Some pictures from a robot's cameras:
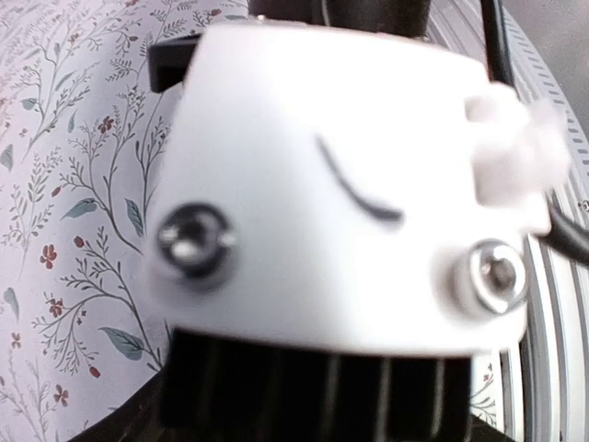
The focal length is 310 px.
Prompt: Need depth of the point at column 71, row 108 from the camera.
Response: approx. 0.209 m

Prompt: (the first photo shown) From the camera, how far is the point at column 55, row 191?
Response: approx. 0.183 m

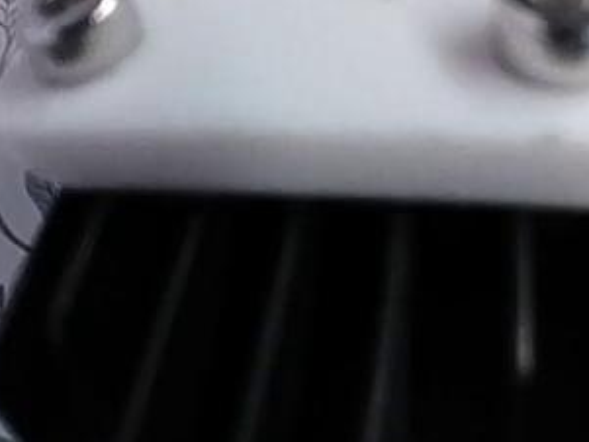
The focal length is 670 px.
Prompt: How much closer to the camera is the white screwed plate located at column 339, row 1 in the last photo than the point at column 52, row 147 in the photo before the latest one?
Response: 0.162 m

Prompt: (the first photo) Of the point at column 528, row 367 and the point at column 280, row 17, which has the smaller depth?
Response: the point at column 280, row 17

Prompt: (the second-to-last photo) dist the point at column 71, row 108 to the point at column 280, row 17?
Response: approx. 0.230 m

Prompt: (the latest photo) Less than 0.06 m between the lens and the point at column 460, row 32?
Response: yep

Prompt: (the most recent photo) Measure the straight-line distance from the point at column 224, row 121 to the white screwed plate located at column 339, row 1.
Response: approx. 0.010 m

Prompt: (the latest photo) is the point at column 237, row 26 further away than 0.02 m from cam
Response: yep

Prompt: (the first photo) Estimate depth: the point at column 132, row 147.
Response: approx. 0.193 m

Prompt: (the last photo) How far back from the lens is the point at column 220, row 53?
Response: approx. 0.033 m

